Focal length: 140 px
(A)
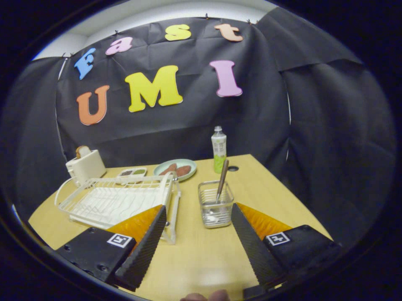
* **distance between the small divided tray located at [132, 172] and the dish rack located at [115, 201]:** 27 cm
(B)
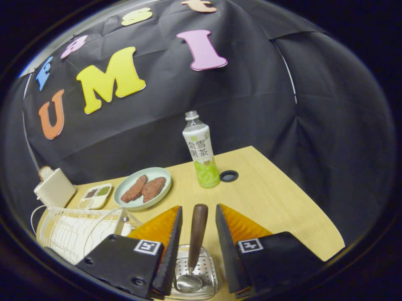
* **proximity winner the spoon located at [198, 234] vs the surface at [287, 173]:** the spoon located at [198, 234]
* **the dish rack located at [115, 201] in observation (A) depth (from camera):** 39 cm
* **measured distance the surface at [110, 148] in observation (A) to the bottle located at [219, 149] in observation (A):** 75 cm
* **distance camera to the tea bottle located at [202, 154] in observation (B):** 28 cm
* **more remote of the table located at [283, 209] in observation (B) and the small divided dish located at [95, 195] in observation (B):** the small divided dish
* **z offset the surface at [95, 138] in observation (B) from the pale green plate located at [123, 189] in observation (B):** 12 cm
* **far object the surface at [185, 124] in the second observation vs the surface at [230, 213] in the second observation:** the surface at [185, 124] in the second observation
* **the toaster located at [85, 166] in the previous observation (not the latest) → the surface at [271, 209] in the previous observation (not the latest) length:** 80 cm
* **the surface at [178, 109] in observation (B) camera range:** 52 cm
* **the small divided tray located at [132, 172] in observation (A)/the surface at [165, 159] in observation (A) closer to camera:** the small divided tray located at [132, 172] in observation (A)
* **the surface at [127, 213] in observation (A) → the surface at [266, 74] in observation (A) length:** 111 cm
